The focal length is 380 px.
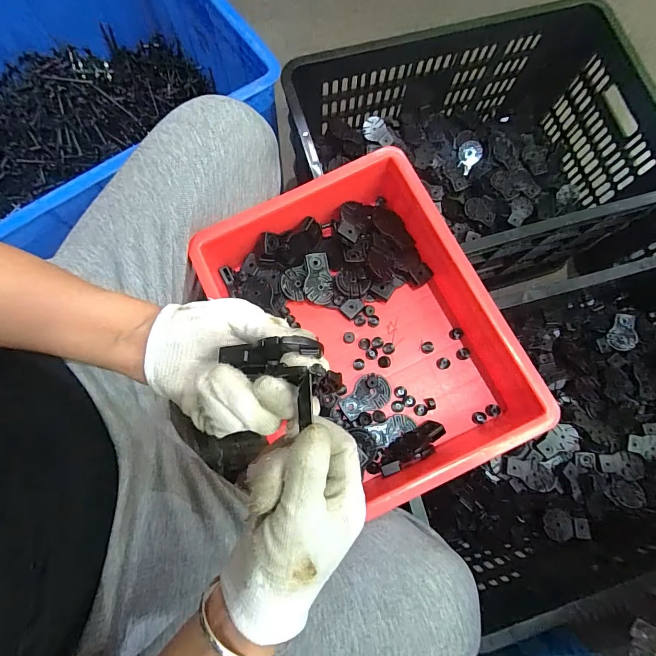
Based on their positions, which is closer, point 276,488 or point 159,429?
point 276,488

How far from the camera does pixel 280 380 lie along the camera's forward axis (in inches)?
8.73

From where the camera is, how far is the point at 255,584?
0.674 ft

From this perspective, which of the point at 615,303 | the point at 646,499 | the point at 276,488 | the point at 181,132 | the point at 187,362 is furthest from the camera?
the point at 615,303

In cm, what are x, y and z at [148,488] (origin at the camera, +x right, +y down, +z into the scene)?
(-17.9, 16.0, 38.1)

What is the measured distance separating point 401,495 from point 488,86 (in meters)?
0.74

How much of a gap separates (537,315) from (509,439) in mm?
372

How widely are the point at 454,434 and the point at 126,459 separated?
346mm

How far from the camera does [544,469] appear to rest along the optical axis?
577 mm

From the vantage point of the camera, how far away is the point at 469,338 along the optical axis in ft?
1.48

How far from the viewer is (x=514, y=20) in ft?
1.90

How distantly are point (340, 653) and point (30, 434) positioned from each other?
0.30 metres

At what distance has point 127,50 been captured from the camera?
0.77 metres

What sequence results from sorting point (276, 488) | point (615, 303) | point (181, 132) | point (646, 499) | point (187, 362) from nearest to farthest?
point (276, 488), point (187, 362), point (181, 132), point (646, 499), point (615, 303)

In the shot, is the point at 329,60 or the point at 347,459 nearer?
the point at 347,459

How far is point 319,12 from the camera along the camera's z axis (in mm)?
991

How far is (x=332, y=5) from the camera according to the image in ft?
3.21

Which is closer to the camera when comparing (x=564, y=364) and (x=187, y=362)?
(x=187, y=362)

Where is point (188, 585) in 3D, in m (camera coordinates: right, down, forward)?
(-0.121, 0.224, 0.332)

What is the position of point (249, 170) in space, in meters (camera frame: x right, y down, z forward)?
(-0.085, -0.170, 0.413)

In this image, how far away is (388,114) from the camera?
27.47 inches

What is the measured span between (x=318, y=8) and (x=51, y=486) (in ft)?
3.90

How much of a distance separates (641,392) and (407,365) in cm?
44.0
